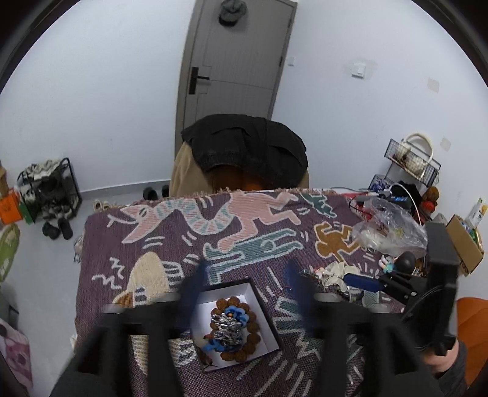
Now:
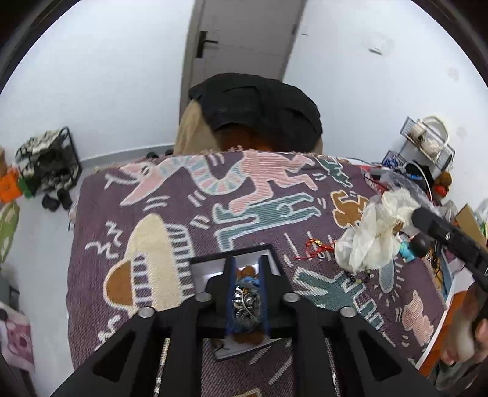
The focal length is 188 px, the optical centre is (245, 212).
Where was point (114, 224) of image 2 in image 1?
[117, 260]
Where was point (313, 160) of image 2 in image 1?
[298, 196]
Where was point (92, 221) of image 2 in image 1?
[97, 256]
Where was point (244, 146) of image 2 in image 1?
[232, 187]
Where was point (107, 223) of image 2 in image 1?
[110, 259]
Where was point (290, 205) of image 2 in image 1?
[273, 241]
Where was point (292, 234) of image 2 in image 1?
[274, 268]
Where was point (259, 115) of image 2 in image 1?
[246, 154]
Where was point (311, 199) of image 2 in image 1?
[294, 234]
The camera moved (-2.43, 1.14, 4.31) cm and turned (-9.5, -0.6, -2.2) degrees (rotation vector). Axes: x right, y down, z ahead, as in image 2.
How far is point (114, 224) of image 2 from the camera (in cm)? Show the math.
Same point in image 1: (117, 260)
Lens distortion: too large to triangulate
Depth ≈ 25.4 cm
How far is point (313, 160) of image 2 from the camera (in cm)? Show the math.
Same point in image 1: (298, 196)
Lens distortion: too large to triangulate
Depth ≈ 47.6 cm
